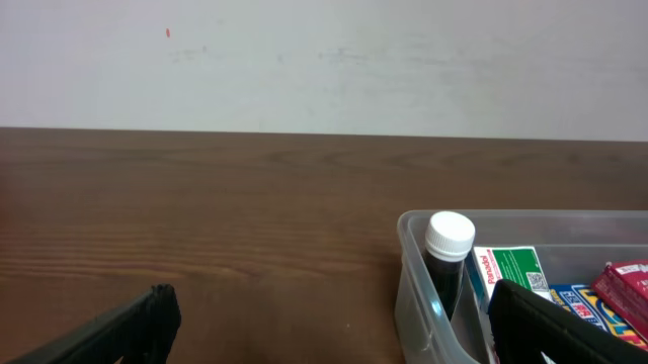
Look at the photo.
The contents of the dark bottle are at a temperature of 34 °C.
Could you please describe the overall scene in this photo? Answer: A dark brown wood-grain surface stretches out in front of a pale, slightly marked wall. On the right, a translucent plastic bin holds a dark bottle and some colourful boxes. Two black gripper fingers reach in from the bottom of the view.
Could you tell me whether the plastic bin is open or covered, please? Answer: The plastic bin is open at the top.
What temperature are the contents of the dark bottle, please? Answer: The contents of the dark bottle are at 34 °C.
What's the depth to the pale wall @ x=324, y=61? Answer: 21.5 in.
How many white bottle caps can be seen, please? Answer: Just one.
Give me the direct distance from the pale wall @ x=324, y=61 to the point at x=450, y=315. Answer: 17.4 in.
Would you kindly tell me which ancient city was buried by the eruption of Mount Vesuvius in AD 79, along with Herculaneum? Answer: Pompeii was buried by that eruption along with Herculaneum.
